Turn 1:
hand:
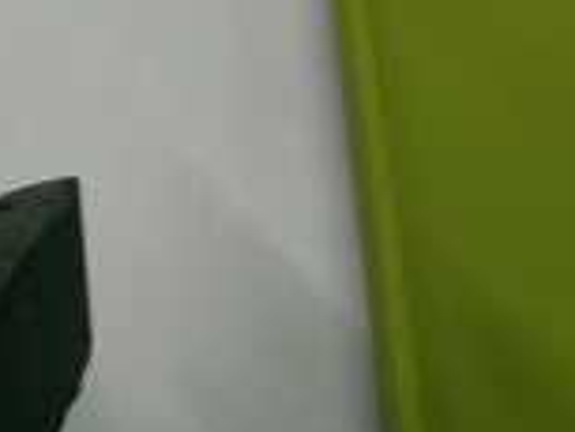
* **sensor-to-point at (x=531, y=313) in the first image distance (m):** 0.132
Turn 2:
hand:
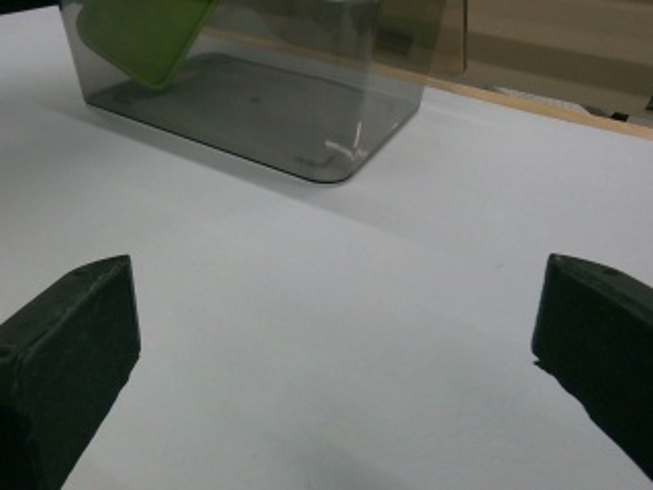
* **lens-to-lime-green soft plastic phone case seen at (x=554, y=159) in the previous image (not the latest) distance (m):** 0.144
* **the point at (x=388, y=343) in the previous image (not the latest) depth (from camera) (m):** 0.119
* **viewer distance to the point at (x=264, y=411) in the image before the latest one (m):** 0.124
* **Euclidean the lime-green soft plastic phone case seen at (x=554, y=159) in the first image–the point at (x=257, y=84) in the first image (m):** 0.055
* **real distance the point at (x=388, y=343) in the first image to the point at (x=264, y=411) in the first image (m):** 0.022
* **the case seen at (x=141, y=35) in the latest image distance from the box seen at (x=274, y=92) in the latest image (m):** 0.097
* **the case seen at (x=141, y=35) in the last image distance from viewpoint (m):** 0.259
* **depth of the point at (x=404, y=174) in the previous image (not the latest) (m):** 0.140
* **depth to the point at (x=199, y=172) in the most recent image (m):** 0.262
